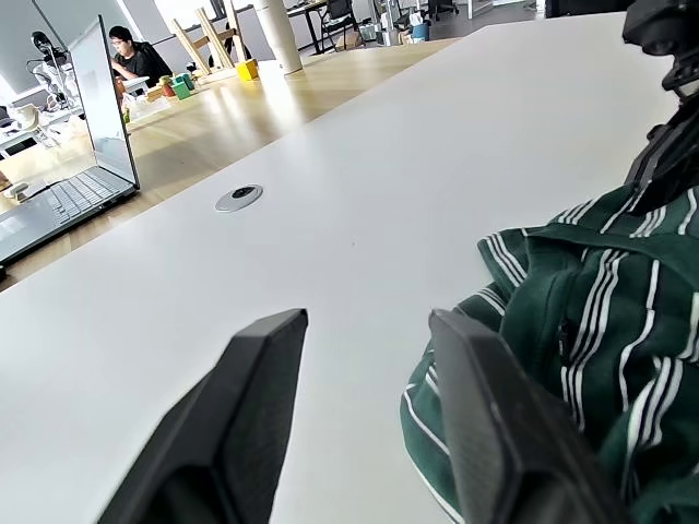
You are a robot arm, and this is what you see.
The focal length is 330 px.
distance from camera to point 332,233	28.5 cm
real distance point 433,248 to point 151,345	21.8 cm
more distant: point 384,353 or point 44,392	point 44,392
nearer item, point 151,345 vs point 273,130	point 151,345
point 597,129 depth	30.0 cm
